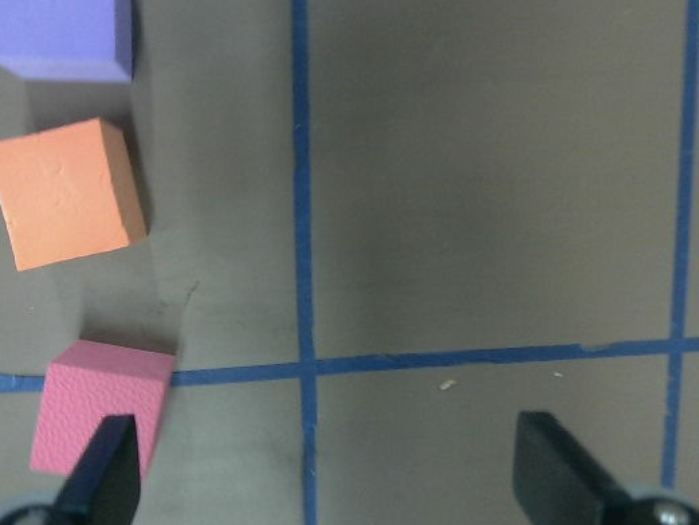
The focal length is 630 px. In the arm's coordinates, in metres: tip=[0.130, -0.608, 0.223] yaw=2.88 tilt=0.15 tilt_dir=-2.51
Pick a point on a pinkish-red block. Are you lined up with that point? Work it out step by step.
Pinkish-red block: at (95, 380)
Going straight down, the gripper lands at: (274, 299)
Gap right in the picture ≈ -0.095 m
Gap up in the picture ≈ -0.031 m
Picture right, in the arm's axes = (cos(yaw), sin(yaw)) = (cos(2.88), sin(2.88)) = (-0.966, 0.259)
Picture up, in the arm's axes = (-sin(yaw), cos(yaw)) = (-0.259, -0.966)
Move = gap right · picture right + gap up · picture up = -0.095 · (-0.966, 0.259) + (-0.031) · (-0.259, -0.966) = (0.100, 0.005) m
New position = tip + move = (0.130, -0.608) + (0.100, 0.005) = (0.230, -0.603) m
Length of the move = √(0.100² + 0.005²) = 0.100 m
Lined up (within 0.02 m)? 0.100 ≥ 0.02, so no
